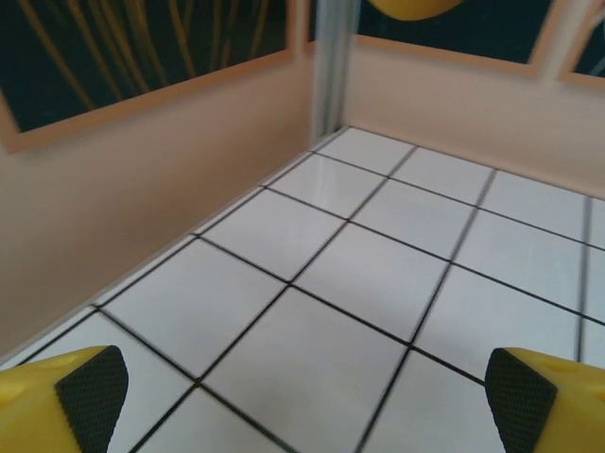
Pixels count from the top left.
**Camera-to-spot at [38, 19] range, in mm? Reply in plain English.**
The spot at [38, 19] sits about 229 mm away.

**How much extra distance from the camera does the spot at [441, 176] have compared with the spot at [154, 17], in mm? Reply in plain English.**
144 mm.

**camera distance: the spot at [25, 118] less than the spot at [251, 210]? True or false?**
True.

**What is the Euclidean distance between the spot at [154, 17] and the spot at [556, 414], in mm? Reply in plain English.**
Somewhere around 342 mm.

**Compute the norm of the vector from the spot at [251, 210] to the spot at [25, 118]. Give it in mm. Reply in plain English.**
Looks like 192 mm.

